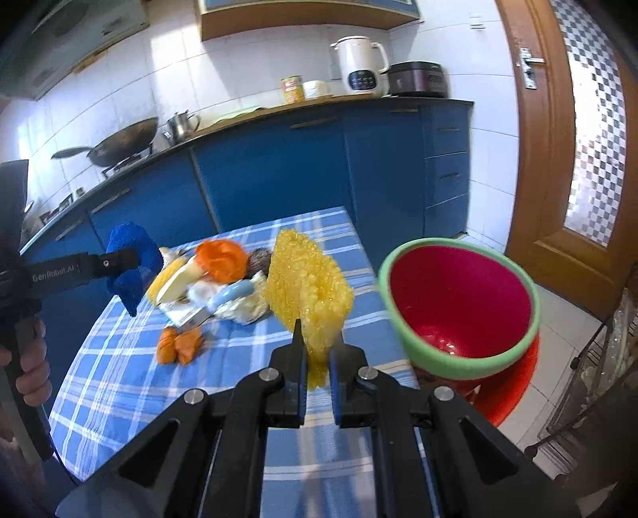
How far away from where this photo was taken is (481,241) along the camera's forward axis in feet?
3.903

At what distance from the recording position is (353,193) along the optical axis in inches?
33.25

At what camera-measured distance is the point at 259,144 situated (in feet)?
2.083

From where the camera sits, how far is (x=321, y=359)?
0.095 meters

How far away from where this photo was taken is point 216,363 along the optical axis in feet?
0.796

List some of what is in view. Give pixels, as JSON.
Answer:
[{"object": "yellow foam net", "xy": [306, 287]}]

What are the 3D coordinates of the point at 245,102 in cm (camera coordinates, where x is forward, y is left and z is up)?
(95.1, 34.8, 77.3)

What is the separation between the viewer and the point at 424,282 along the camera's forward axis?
0.422 m

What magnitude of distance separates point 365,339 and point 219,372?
0.162m

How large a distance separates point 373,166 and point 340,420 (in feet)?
2.895

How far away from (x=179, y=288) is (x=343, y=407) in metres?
0.301

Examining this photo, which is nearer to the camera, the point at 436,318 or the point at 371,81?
the point at 436,318

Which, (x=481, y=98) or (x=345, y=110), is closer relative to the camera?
(x=345, y=110)

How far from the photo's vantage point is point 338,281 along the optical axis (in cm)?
10.6

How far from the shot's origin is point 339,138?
0.725 m

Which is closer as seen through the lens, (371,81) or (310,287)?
(310,287)

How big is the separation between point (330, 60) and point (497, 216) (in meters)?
1.233

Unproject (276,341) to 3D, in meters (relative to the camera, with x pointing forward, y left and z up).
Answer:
(0.261, 0.046, -0.086)
